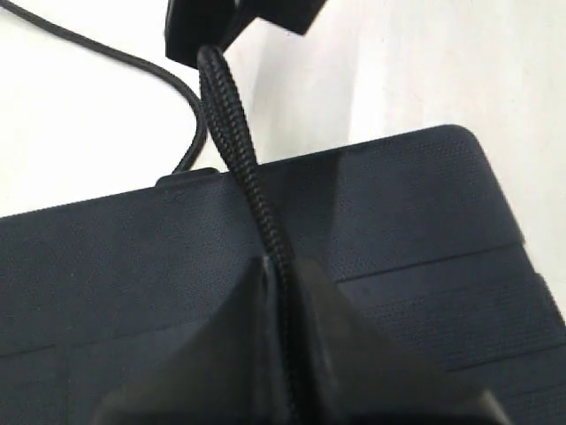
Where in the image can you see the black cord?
(231, 115)

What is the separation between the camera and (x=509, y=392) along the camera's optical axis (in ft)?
0.488

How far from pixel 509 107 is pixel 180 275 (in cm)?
21.3

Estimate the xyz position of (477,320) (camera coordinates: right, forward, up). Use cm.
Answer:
(7.1, 15.9, -4.6)

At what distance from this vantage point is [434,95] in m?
0.270

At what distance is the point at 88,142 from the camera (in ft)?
0.924

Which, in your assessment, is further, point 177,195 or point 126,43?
point 126,43

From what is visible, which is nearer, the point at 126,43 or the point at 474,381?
the point at 474,381

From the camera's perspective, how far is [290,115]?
0.274 metres

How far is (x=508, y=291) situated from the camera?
0.162 meters

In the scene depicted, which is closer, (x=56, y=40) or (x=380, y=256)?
(x=380, y=256)

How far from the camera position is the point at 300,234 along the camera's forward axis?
6.94 inches

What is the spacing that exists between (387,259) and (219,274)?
0.216 ft

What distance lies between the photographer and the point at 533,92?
0.263 meters

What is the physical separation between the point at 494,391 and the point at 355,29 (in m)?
0.232

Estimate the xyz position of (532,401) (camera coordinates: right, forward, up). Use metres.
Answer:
(0.084, 0.147, -0.070)

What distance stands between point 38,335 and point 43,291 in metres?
0.017

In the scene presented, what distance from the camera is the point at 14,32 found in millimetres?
330
